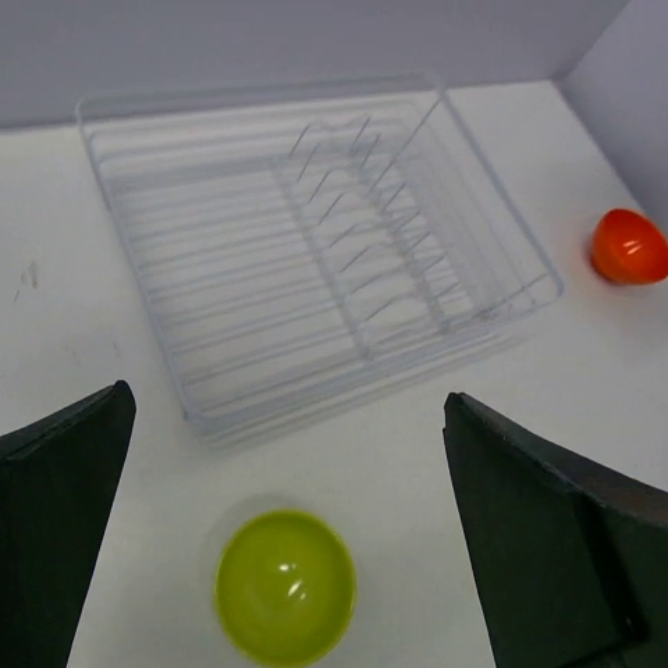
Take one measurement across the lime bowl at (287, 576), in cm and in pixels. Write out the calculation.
Physical size ~ 11.0 cm
Edges: (215, 587), (355, 587)
Size in pixels = 355 - 215 = 140 px
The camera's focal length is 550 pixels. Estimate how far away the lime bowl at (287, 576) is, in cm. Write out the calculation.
Distance = focal length * physical size / size in pixels = 550 * 11.0 / 140 = 43.2 cm
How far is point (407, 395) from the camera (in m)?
0.575
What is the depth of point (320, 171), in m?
0.665
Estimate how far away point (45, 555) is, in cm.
10.3
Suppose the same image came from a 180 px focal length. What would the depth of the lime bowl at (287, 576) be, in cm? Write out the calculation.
Distance = focal length * physical size / size in pixels = 180 * 11.0 / 140 = 14.1 cm
